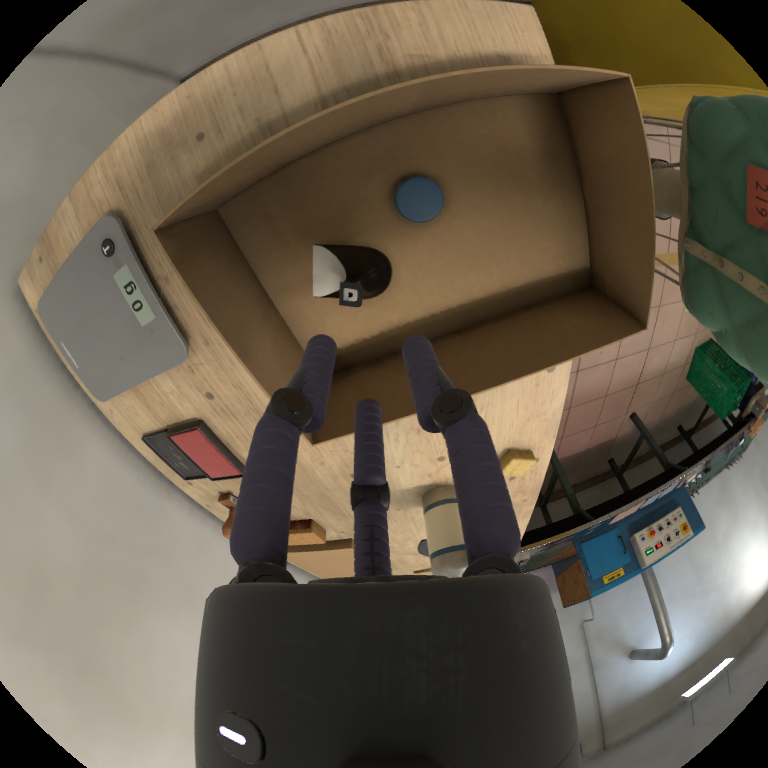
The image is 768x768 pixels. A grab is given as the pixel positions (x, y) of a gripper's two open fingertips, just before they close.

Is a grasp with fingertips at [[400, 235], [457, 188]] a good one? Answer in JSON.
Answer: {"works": false, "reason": "blocked"}

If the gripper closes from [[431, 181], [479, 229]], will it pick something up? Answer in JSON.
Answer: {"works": false, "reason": "finger_hits_object"}

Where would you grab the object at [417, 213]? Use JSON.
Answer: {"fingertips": [[406, 233], [428, 164]]}

